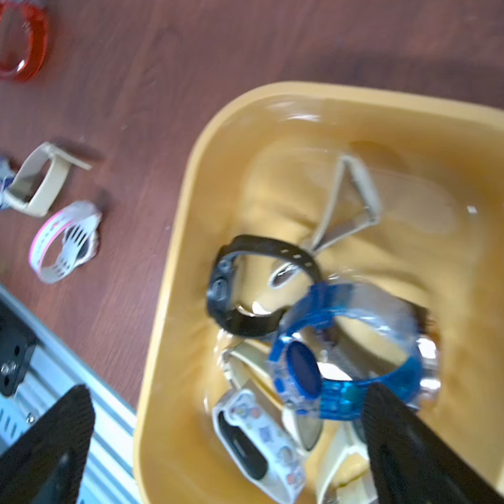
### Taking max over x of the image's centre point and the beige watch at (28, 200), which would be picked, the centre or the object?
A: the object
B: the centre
B

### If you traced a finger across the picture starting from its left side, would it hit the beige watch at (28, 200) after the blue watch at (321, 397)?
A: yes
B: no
B

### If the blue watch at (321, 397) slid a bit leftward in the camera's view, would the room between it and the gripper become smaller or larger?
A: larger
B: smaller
B

